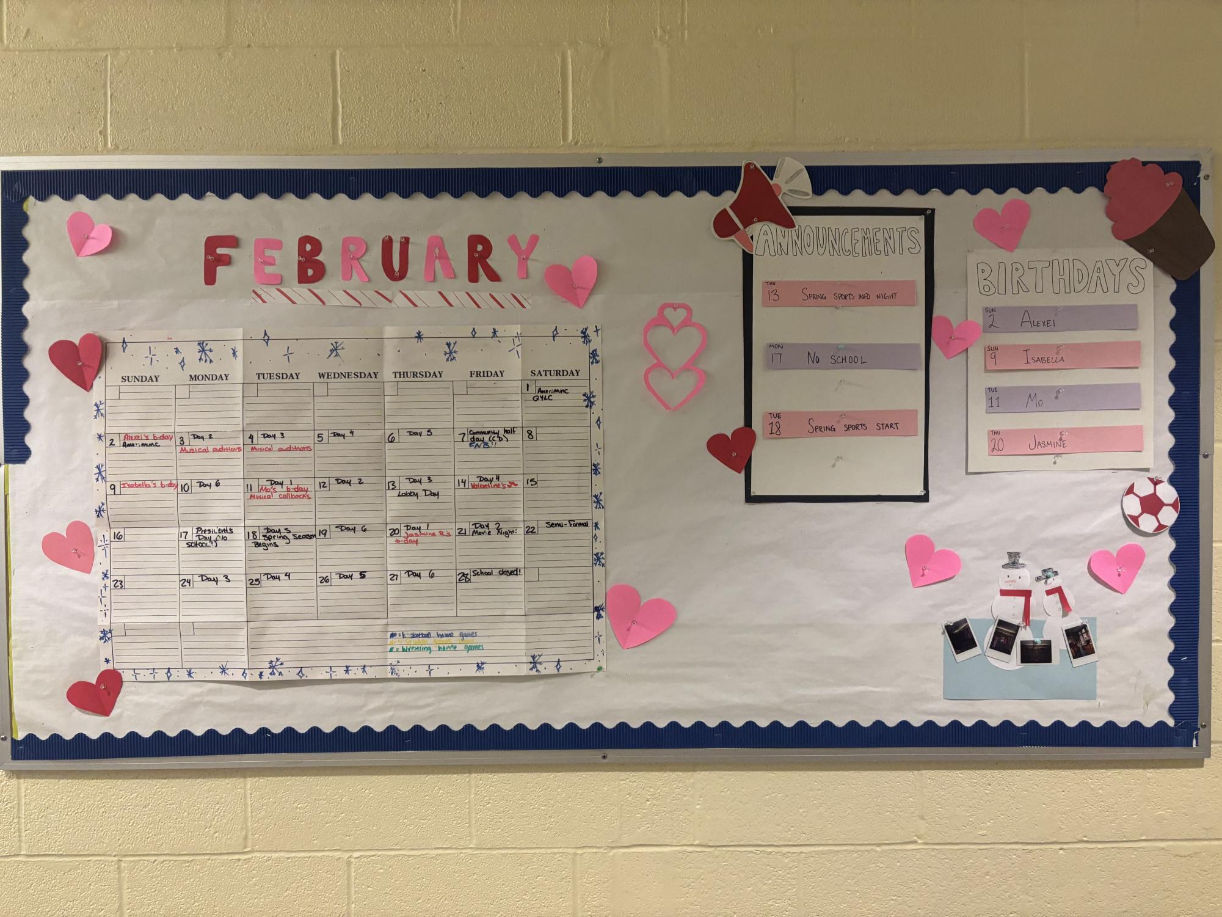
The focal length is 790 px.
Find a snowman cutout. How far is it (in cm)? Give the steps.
Position in the image: (1013, 604)
Opposite edges: (1009, 669), (1015, 551)
Apparent size = sqrt((1015 - 1009)**2 + (669 - 551)**2) = 118 px
Real size ~ 22.9 cm
Depth = focal length * real size / apparent size = 790 * 22.9 / 118 = 153.3 cm
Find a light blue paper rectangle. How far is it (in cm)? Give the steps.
Position in the image: (1018, 679)
Opposite edges: (942, 671), (1095, 675)
Apparent size = sqrt((1095 - 942)**2 + (675 - 671)**2) = 153 px
Real size ~ 29.9 cm
Depth = focal length * real size / apparent size = 790 * 29.9 / 153 = 154.4 cm
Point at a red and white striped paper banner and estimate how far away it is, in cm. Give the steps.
Position in the image: (390, 299)
Opposite edges: (251, 294), (529, 301)
Apparent size = sqrt((529 - 251)**2 + (301 - 294)**2) = 278 px
Real size ~ 53.7 cm
Depth = focal length * real size / apparent size = 790 * 53.7 / 278 = 152.6 cm
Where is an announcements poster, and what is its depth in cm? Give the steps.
Position in the image: (838, 356)
Opposite edges: (831, 500), (848, 209)
Apparent size = sqrt((848 - 831)**2 + (500 - 209)**2) = 291 px
Real size ~ 56.4 cm
Depth = focal length * real size / apparent size = 790 * 56.4 / 291 = 153.1 cm
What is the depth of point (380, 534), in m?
1.54
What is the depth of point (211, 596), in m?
1.53
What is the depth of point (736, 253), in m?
1.53
